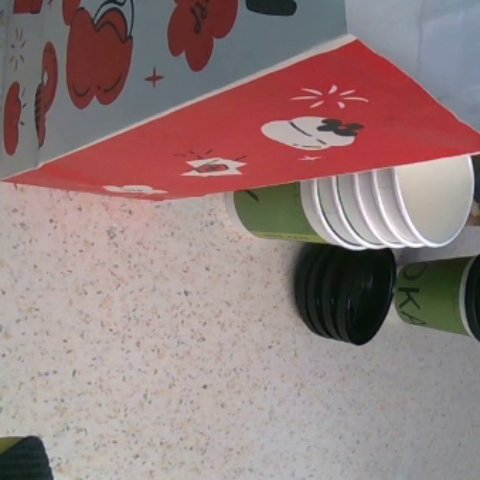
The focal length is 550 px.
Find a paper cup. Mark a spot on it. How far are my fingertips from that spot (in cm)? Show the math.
Where the fingertips would meet: at (311, 466), depth ~ 9.3 cm
Paper cup: at (466, 296), depth ~ 50.5 cm
Forward = object depth - fingertip depth = 50.5 - 9.3 = 41.2 cm
Right of the fingertips ~ 14.7 cm
Down from the fingertips ~ -0.4 cm
Distance = sqrt(forward**2 + right**2 + down**2) = sqrt(41.2**2 + 14.7**2 + (-0.4)**2) = 43.7 cm
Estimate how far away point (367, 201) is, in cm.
33.1
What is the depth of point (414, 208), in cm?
32.8
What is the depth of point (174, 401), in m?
0.40
